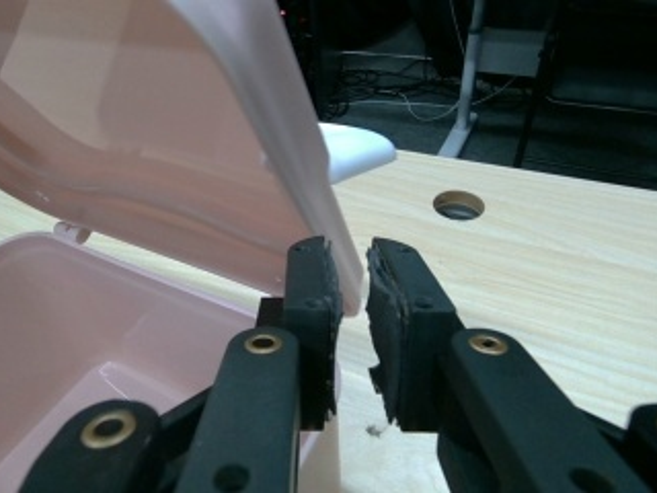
Operator: Range to the box at (29, 348) in centimetres?
Robot: 27.6 cm
Operator: Give me the range from the camera to the surface at (547, 185). (in centimetres)
Robot: 46.3 cm
Operator: Which has more distance from the camera: the surface at (528, 358) or the surface at (419, 134)?
Robot: The surface at (419, 134)
Operator: Please report the distance between the lens and the surface at (520, 257). (in centimetres)
Robot: 39.0 cm
Operator: Find the distance between the surface at (510, 220) and the camera. (in centimetres)
Robot: 42.7 cm
